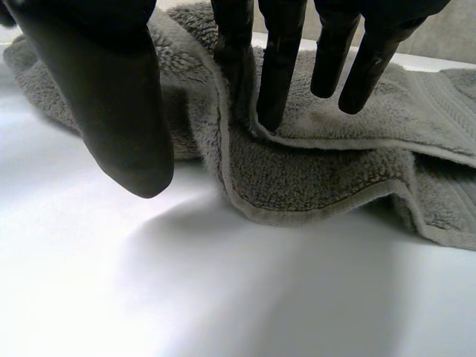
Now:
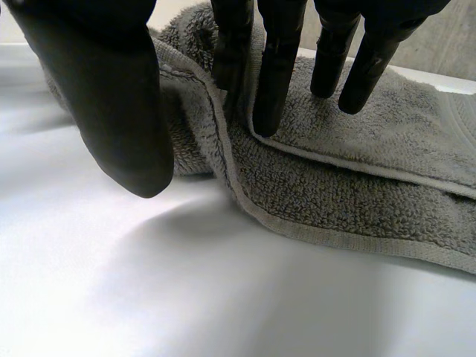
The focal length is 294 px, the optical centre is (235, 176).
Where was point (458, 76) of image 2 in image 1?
[429, 55]
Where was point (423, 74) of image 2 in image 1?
[395, 56]
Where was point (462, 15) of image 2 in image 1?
out of view
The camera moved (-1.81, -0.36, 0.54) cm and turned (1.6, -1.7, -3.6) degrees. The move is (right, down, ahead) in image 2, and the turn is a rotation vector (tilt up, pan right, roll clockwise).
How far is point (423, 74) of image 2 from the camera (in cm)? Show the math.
Match in image 1: (395, 56)
Lens distortion: small
With the camera's turn undone = (395, 56) rotated by (-1.6, 1.7, 3.6) degrees = (412, 74)
Parallax in x = 412 - 423 = -11 px
Pixels from centre = 412 - 235 = 177 px
Depth = (focal length * move right - pixels from centre * move ahead) / parallax = (294 * (-1.81) - 177 * 0.54) / (-11) = (-532.14 - 95.58) / (-11) = -627.72 / (-11) = 57.1 cm
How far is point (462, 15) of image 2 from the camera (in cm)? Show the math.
Match in image 1: out of view, so can't triangulate
Estimated depth ~ 53.7 cm
